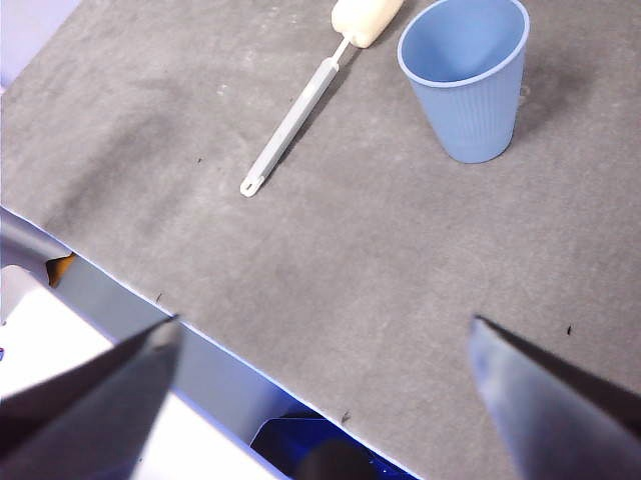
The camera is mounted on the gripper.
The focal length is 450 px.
1. What's the left-right and up-down distance between where the gripper is pointing and the blue ribbed cup at x=462, y=50? (in cm) Digits only. Use signs: + is right and down.
(10.1, -8.1)
2. How far ahead of your fingertips is the blue ribbed cup at x=462, y=50, counting only the way the gripper faces? (in cm) Digits only.
25.3
